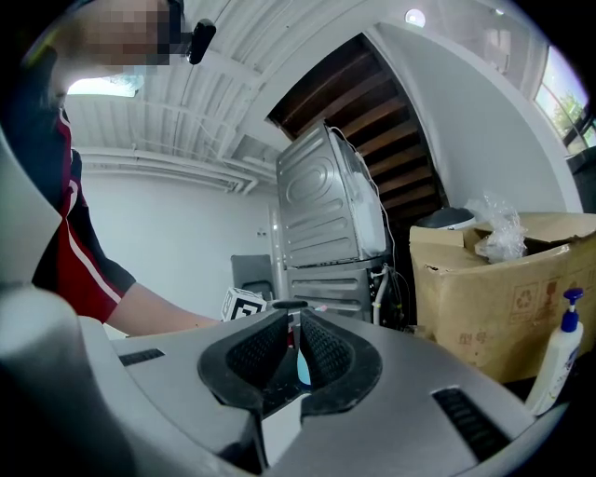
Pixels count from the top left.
point <364, 196> depth value: 674 millimeters.
closer to camera (point <354, 333> vs point <337, 144>): Point <354, 333>.
estimated 3D distance, point <411, 218> to point <364, 196>: 1724 millimeters.
